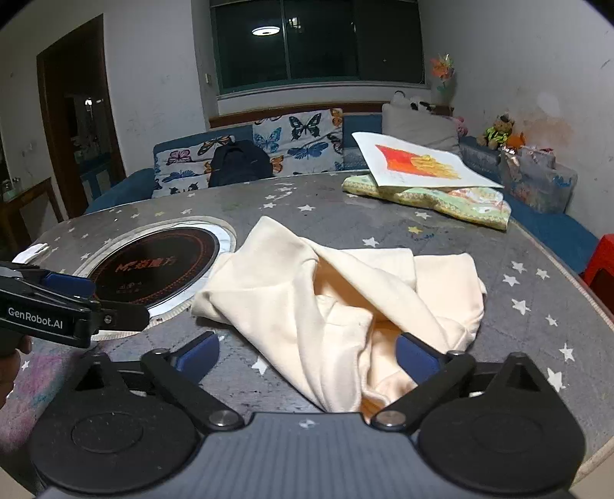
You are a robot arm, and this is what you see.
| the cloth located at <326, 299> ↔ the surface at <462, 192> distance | 0.39 m. |
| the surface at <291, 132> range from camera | 1.75 m. |
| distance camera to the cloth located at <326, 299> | 0.22 m. |
